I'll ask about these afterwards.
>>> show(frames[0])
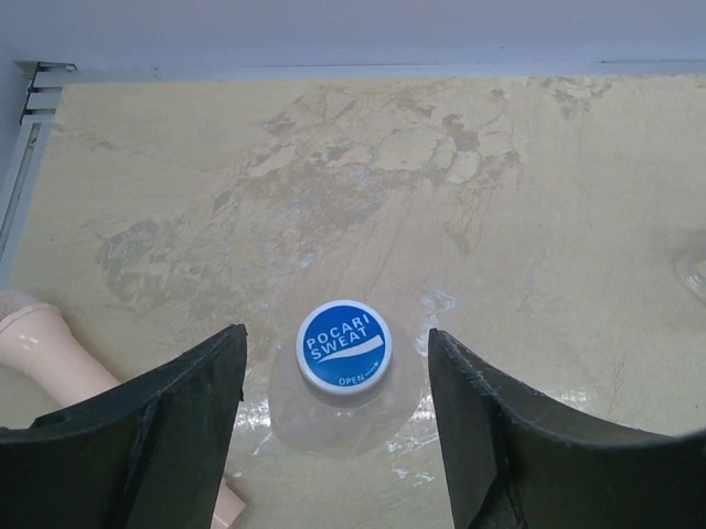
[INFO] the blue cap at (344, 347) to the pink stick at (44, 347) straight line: 10.7 inches
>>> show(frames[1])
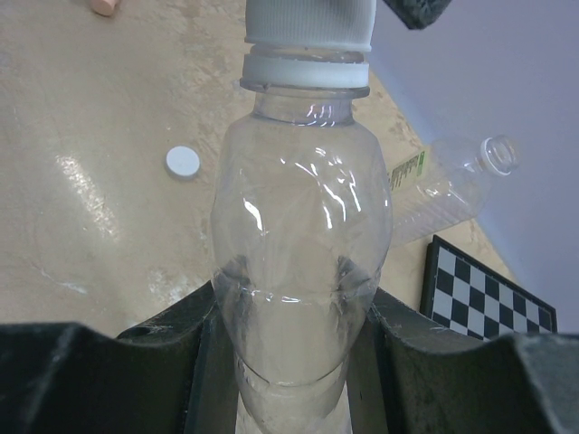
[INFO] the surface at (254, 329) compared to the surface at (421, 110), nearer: The surface at (254, 329)
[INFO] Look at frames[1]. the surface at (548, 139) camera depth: 21.5 inches
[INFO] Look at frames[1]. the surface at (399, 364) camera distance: 2.2 inches
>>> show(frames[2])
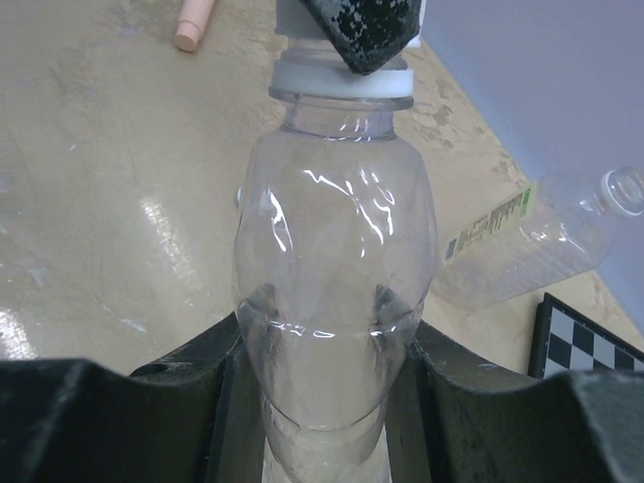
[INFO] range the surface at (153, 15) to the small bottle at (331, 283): 21.7 inches
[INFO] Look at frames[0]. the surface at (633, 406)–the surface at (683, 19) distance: 16.0 inches
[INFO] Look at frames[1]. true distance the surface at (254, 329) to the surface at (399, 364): 1.6 inches
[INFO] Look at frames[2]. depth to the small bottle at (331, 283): 3.2 inches
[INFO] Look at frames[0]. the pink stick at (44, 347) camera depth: 11.5 inches
